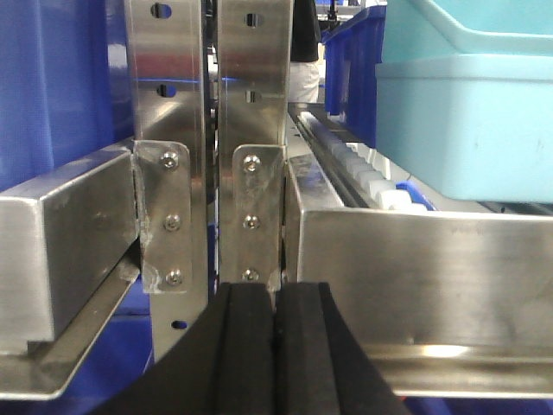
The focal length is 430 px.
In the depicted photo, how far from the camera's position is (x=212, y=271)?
354mm

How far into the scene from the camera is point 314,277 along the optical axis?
21.2cm

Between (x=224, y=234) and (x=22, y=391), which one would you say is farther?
(x=224, y=234)

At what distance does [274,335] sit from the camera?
0.09 meters

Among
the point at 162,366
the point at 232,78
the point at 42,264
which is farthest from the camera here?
the point at 232,78

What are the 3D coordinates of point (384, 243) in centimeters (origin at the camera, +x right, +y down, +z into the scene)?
(5.8, 2.6, 20.7)

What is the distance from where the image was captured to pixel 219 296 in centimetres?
10.4

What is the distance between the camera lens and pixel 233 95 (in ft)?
0.99

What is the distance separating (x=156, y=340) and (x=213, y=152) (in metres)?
0.17

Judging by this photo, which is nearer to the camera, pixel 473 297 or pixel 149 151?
pixel 473 297

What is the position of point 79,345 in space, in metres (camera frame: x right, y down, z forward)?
(-0.102, 0.086, 0.238)

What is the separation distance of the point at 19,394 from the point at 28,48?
18.8 cm

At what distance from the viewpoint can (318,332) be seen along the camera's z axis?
8.8 cm

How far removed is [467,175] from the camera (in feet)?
1.03

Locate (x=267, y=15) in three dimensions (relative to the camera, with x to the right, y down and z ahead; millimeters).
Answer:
(1, -113, 281)

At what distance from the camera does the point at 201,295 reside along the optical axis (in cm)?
35.9

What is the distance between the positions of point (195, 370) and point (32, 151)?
0.790 ft

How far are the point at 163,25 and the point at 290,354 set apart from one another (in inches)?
10.09

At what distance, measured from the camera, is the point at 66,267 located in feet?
0.74

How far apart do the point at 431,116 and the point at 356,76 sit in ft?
0.96

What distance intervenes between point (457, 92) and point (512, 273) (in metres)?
0.15

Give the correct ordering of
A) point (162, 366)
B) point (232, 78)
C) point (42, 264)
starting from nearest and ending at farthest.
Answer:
point (162, 366)
point (42, 264)
point (232, 78)

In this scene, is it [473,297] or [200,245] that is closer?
[473,297]
